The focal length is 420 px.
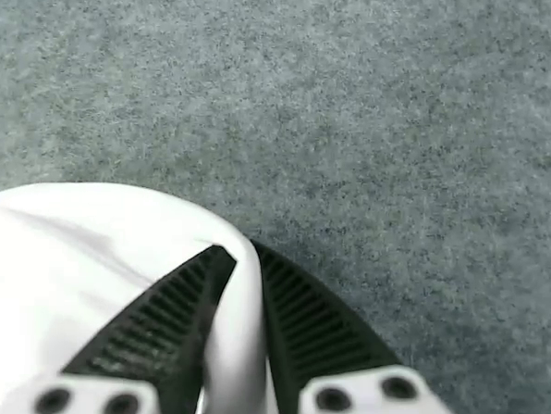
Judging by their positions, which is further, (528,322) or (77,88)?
(77,88)

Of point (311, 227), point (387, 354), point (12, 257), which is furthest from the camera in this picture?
point (311, 227)

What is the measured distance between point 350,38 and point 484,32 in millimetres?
58

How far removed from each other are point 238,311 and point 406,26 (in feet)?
0.502

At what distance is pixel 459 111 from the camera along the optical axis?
0.181 metres

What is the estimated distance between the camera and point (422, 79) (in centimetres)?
18.6

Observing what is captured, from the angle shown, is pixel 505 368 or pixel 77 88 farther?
pixel 77 88

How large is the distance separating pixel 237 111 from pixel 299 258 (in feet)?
0.238

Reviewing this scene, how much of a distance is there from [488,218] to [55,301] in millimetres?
166

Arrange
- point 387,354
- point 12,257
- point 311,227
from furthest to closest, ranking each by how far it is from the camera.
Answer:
1. point 311,227
2. point 12,257
3. point 387,354

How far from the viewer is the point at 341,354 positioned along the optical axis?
9.0 centimetres

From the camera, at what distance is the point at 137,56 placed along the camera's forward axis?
20.0cm

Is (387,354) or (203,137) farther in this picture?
(203,137)

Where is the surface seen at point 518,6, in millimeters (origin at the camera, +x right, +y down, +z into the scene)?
(108, -89, 187)

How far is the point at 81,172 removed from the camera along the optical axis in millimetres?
189

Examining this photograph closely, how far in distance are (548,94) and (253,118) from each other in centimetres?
12.5

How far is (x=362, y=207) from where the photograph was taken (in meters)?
0.177

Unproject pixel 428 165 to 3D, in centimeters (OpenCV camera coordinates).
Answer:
(6.4, -1.8, 17.8)

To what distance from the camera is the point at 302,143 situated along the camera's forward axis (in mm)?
185

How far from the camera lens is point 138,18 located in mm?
204

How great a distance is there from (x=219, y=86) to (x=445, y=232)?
11.8cm

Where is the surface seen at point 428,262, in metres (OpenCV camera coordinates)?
(0.061, 0.022, 0.171)

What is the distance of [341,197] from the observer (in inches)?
7.05
